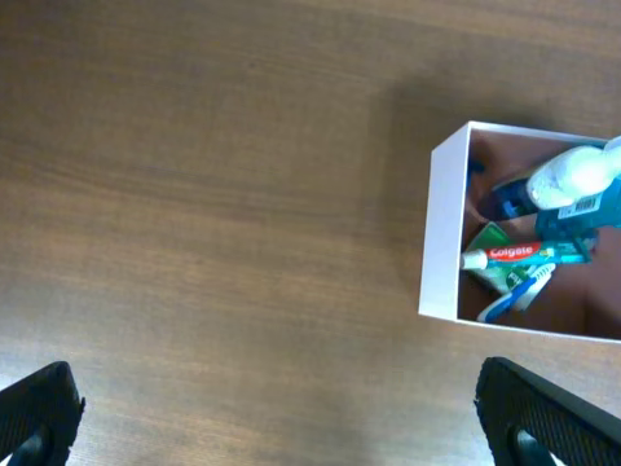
### Determine whether the surface at 189,87 is positioned at a distance of less than 70 centimetres from the camera.
1. No
2. Yes
2. Yes

### What's the depth to the surface at 466,307?
1. 88.2 centimetres
2. 48.1 centimetres
3. 26.3 centimetres
4. 161.7 centimetres
2. 48.1 centimetres

### Compute the depth of the surface at 338,209 in camera coordinates.
1. 7.2 centimetres
2. 48.4 centimetres
3. 13.6 centimetres
4. 25.7 centimetres
2. 48.4 centimetres

### So how far away from us is the surface at 593,84 in this picture?
1. 24.9 centimetres
2. 36.4 centimetres
3. 53.3 centimetres
3. 53.3 centimetres

